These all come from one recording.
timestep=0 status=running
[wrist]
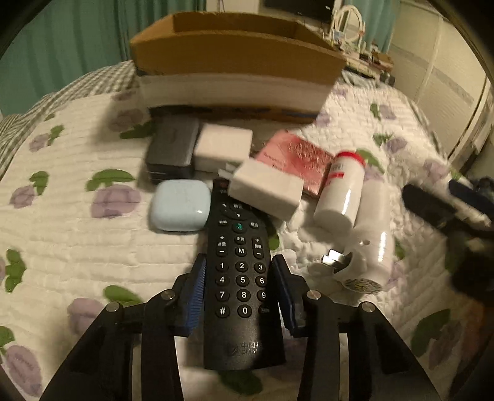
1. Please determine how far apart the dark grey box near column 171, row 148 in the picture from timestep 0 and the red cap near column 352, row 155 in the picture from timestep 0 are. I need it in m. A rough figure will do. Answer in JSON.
{"answer_m": 0.16}
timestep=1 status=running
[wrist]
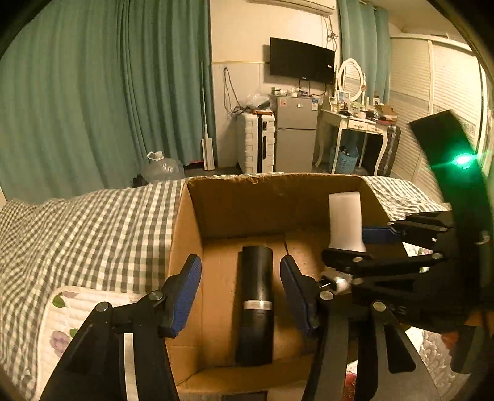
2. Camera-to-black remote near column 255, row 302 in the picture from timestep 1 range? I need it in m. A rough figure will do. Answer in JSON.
{"answer_m": 0.19}
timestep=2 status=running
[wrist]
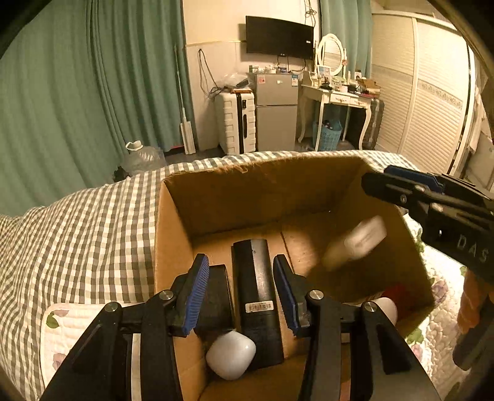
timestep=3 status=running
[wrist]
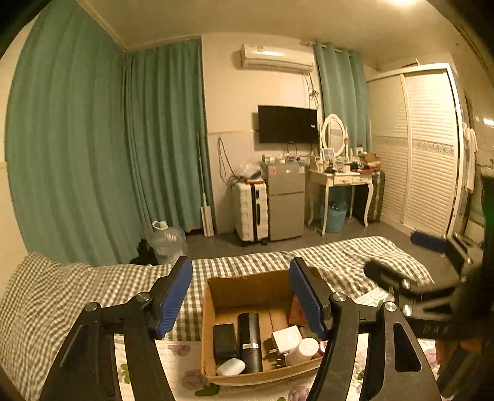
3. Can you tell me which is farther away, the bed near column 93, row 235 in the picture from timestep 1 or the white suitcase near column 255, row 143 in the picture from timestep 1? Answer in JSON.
{"answer": "white suitcase"}
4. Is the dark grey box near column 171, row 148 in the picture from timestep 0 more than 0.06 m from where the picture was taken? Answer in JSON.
{"answer": true}
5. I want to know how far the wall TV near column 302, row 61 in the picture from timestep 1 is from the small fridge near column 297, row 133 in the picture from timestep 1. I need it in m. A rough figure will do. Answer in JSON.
{"answer_m": 0.82}
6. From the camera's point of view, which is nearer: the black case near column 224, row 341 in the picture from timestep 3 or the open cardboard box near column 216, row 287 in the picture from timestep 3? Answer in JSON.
{"answer": "black case"}
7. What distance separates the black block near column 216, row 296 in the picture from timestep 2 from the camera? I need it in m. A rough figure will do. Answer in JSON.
{"answer_m": 0.16}
